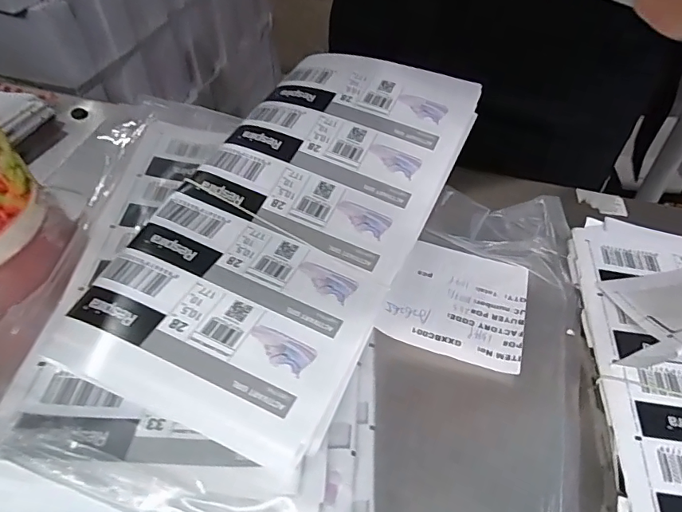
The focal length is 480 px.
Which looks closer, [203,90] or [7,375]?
[7,375]

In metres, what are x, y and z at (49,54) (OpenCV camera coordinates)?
(-0.451, -0.314, 0.786)

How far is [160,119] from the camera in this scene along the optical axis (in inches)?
13.73

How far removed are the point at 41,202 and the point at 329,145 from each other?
0.170 m

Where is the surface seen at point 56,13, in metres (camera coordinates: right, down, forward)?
(-0.442, -0.380, 0.788)

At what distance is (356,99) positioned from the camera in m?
0.300

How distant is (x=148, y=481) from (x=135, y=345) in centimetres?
5.6

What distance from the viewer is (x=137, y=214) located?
0.991 ft

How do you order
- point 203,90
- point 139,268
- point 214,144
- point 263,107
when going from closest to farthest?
point 139,268, point 263,107, point 214,144, point 203,90

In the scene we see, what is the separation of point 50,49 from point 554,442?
88.8cm

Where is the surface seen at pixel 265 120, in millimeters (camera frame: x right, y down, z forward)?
(-47, -85, 306)

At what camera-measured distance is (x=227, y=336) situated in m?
0.222

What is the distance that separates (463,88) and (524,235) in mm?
101

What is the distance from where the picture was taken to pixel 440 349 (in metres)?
0.259

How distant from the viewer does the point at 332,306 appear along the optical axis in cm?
23.5

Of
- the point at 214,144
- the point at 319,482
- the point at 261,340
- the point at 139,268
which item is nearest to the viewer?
the point at 319,482

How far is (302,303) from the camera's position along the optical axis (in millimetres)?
235

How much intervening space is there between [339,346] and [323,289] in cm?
3.3

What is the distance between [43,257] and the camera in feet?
0.950

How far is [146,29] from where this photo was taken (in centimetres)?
95.8

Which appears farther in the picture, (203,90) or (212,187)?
(203,90)

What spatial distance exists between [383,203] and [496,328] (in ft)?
0.315

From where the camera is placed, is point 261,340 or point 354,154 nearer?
point 261,340
